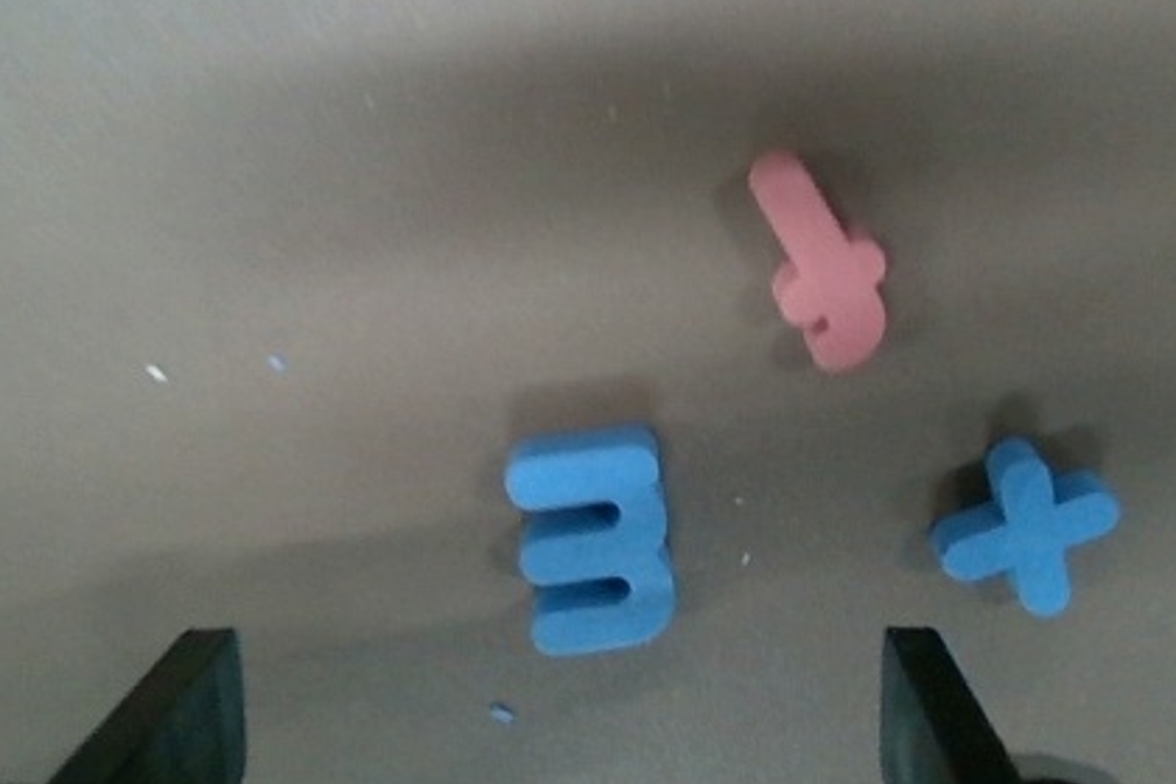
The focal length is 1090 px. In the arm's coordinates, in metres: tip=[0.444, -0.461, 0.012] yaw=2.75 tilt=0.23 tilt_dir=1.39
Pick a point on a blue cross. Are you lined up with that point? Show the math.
Blue cross: pixel (1037, 516)
Spot straight below the gripper: (565, 607)
Gap right in the image ≈ 0.077 m
Gap up in the image ≈ 0.012 m
Image right, in the arm's axes = (cos(yaw), sin(yaw)) = (cos(2.75), sin(2.75)) = (-0.924, 0.382)
Image up, in the arm's axes = (-sin(yaw), cos(yaw)) = (-0.382, -0.924)
Move = gap right × image right + gap up × image up = 0.077 × (-0.924, 0.382) + 0.012 × (-0.382, -0.924) = (-0.076, 0.018) m
Target = tip + move = (0.444, -0.461) + (-0.076, 0.018) = (0.368, -0.443) m
Distance to move = √((-0.076)² + 0.018²) = 0.078 m
Lined up (within 0.02 m)? 0.078 ≥ 0.02, so no
